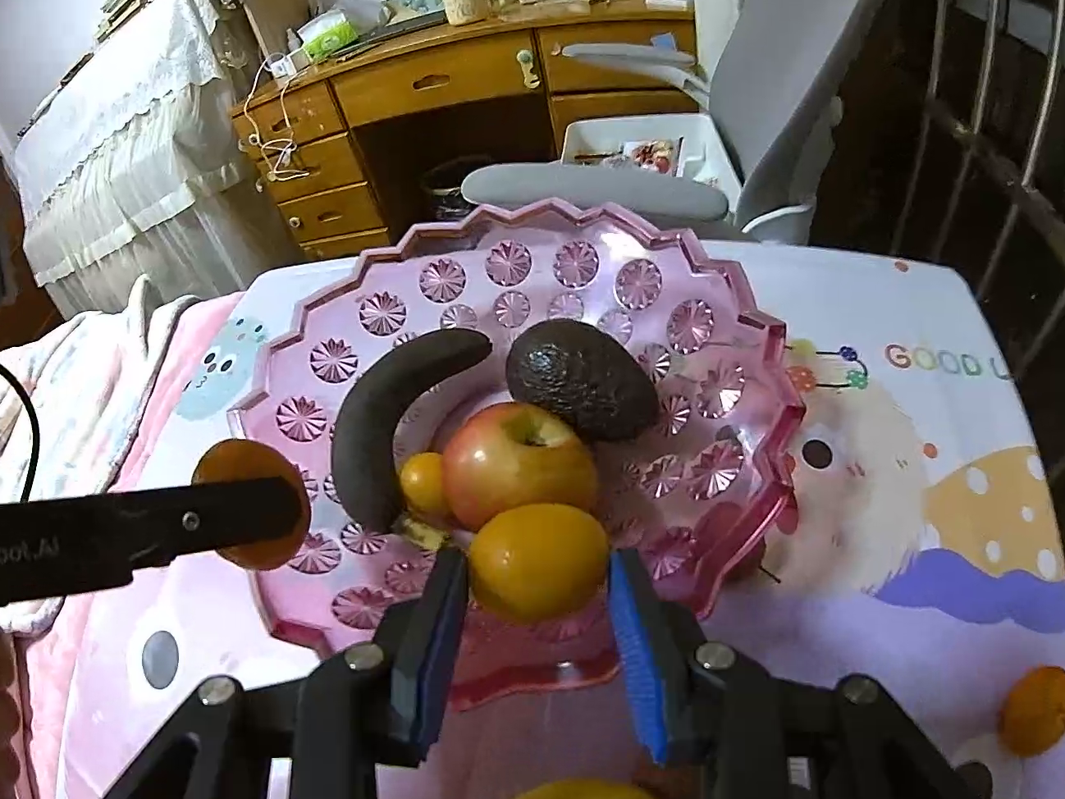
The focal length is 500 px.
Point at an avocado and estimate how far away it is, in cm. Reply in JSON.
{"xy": [577, 379], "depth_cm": 23.0}
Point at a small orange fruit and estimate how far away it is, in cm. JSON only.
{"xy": [422, 481], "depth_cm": 23.8}
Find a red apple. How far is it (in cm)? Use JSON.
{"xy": [519, 465], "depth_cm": 19.3}
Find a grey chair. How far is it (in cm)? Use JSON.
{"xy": [790, 88], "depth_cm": 35.1}
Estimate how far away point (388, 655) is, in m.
0.077
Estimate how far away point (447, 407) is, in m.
0.294
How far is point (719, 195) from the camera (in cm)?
38.2
